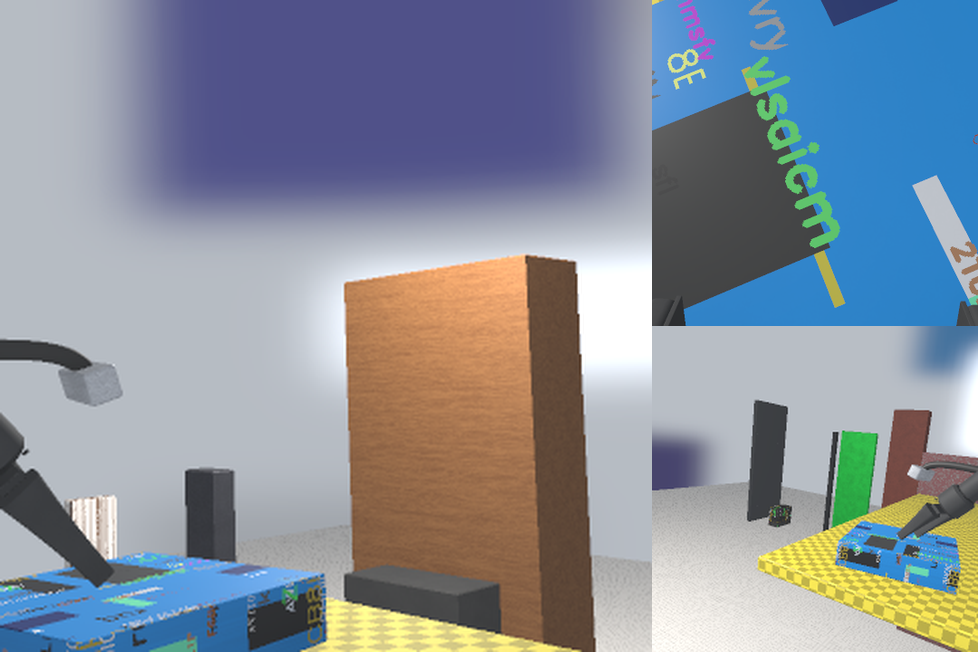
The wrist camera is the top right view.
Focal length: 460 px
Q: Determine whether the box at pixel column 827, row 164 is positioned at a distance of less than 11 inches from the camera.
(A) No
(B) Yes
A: (B)
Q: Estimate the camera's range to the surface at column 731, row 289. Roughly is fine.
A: 5 inches
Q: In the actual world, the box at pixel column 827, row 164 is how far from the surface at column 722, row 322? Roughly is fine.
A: 2 inches
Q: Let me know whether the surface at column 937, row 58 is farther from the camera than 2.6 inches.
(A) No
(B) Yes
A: (B)
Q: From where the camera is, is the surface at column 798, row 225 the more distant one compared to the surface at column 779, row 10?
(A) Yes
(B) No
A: (B)
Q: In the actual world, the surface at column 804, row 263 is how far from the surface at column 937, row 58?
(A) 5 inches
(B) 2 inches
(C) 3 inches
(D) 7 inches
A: (C)
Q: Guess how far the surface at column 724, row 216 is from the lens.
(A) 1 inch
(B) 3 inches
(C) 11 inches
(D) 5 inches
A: (D)
